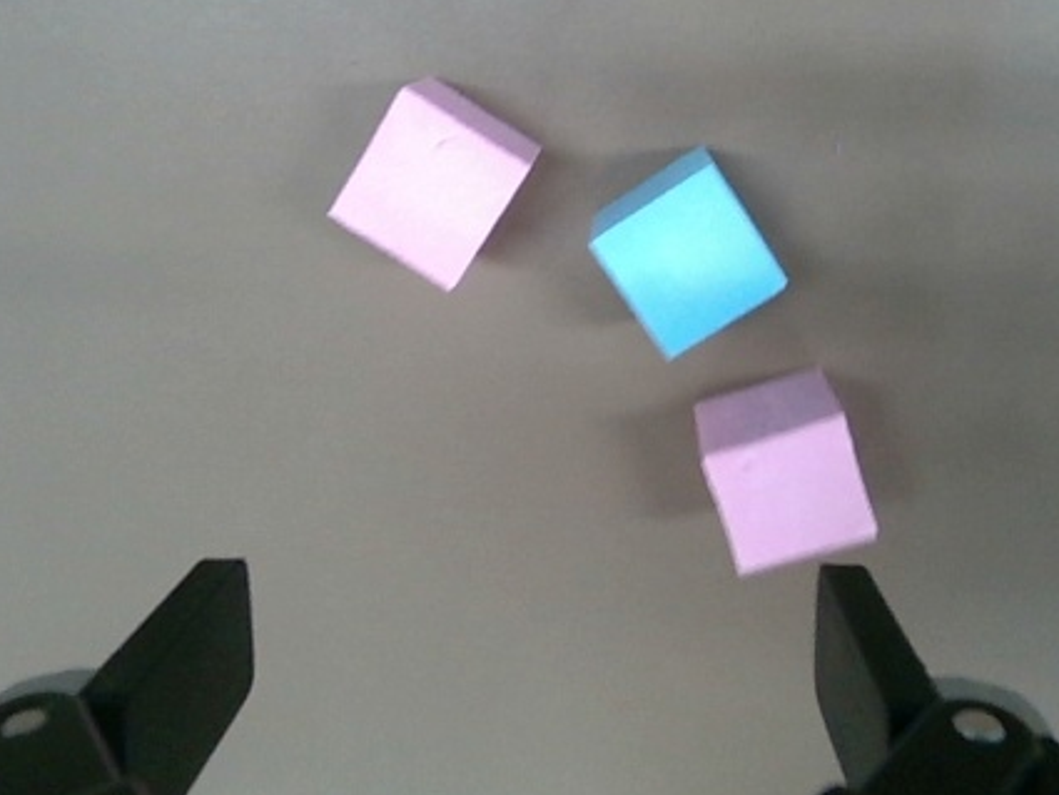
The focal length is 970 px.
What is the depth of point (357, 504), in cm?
49.5
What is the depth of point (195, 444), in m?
0.490
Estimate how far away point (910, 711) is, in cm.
11.4
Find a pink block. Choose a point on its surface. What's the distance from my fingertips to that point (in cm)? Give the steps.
Where the fingertips would meet: pixel (532, 620), depth ≈ 16.4 cm
Pink block: pixel (432, 183), depth ≈ 39.4 cm
Forward = object depth - fingertip depth = 39.4 - 16.4 = 23.0 cm
Right of the fingertips ≈ -5.5 cm
Down from the fingertips ≈ -9.1 cm
Straight-line distance = √(forward² + right² + down²) = √(23.0² + (-5.5)² + (-9.1)²) = 25.3 cm
